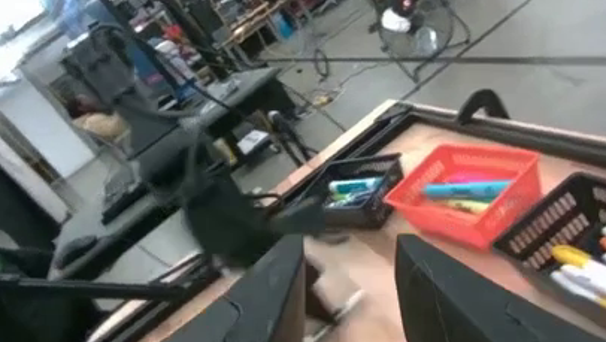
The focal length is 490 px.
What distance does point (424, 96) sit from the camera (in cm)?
316.7

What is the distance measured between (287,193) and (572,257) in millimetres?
544

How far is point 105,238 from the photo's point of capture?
1167 millimetres

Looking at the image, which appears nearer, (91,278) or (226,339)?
(226,339)

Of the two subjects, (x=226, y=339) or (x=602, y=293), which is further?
(x=602, y=293)

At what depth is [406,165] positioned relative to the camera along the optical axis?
2.436 feet

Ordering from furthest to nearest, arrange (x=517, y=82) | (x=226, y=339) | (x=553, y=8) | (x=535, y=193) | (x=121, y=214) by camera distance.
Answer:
(x=553, y=8), (x=517, y=82), (x=121, y=214), (x=535, y=193), (x=226, y=339)

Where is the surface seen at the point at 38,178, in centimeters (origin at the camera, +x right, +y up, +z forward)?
(-238.3, -6.7, 433.0)

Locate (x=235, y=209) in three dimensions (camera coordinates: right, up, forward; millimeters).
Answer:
(-63, -36, 453)

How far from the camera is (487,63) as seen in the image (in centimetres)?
302.5

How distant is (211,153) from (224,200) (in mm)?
64

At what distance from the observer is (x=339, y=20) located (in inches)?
196.35

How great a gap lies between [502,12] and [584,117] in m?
1.810

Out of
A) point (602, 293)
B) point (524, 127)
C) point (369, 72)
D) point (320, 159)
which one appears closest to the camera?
point (602, 293)

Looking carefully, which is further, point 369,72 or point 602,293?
point 369,72

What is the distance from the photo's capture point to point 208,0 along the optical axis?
4.583m

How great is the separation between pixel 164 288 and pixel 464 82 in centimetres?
260.3

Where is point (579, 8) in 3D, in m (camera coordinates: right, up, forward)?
(1.663, 0.977, 2.873)

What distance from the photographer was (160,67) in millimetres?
1021

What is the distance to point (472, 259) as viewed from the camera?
1.654 ft

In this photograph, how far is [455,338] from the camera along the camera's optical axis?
73 millimetres

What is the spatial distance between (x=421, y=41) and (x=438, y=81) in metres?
0.415

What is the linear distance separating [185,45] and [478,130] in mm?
1230
